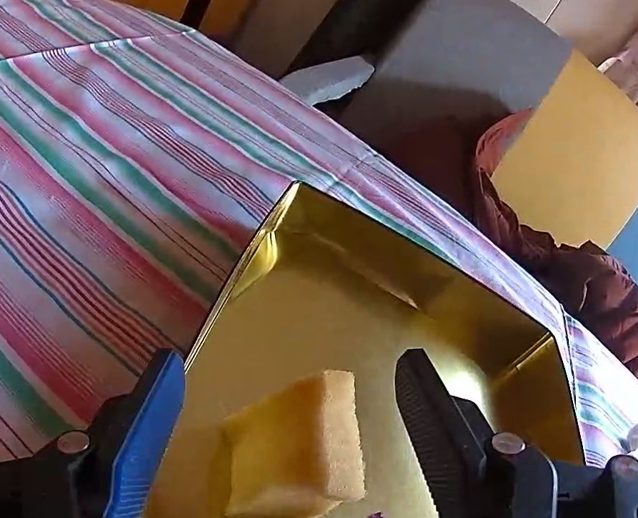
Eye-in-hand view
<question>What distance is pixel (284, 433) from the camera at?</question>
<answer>0.170m</answer>
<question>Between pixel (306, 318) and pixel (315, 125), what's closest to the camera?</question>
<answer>pixel (306, 318)</answer>
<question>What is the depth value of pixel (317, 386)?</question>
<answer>0.172m</answer>
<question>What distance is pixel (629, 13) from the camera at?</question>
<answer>0.889m</answer>
